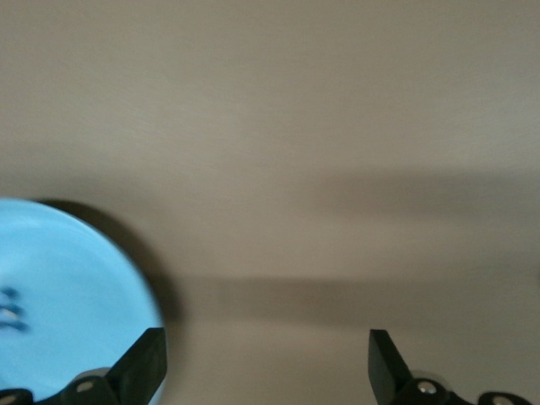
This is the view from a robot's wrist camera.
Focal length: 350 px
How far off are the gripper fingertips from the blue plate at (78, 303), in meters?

0.174

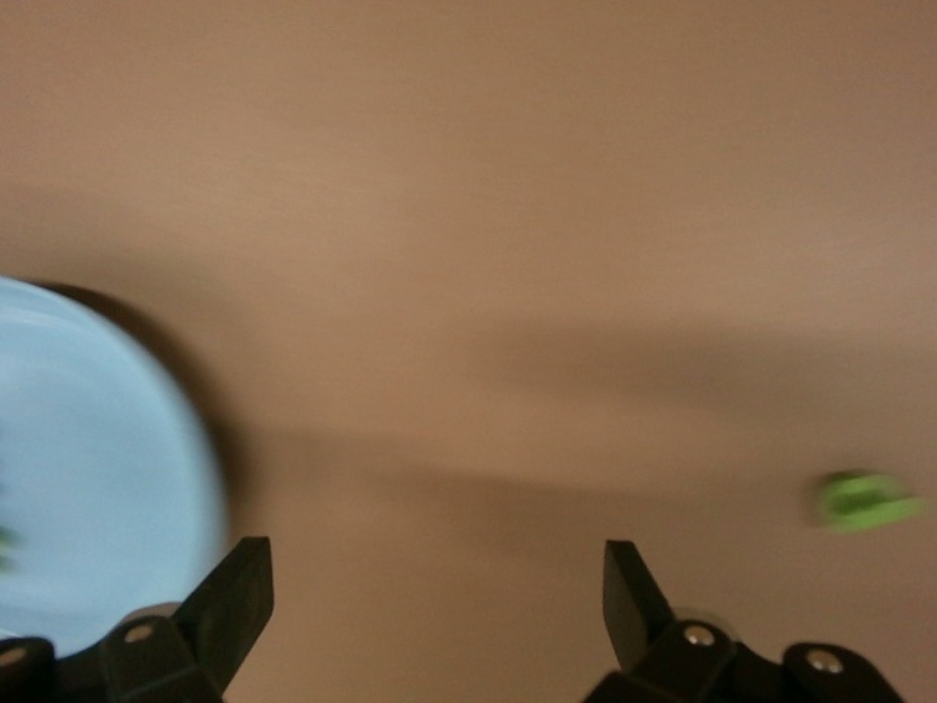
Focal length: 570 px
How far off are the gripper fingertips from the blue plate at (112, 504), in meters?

0.185

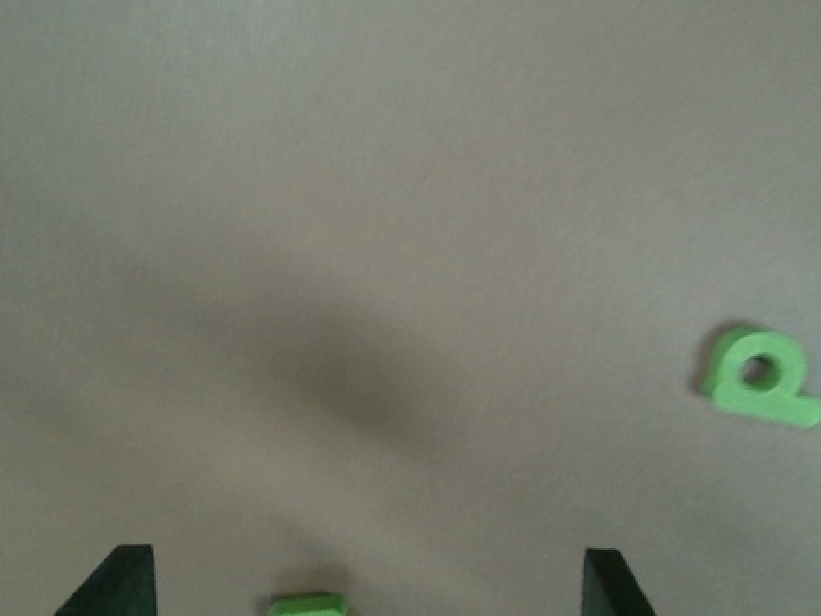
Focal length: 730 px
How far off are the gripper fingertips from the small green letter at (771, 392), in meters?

0.123

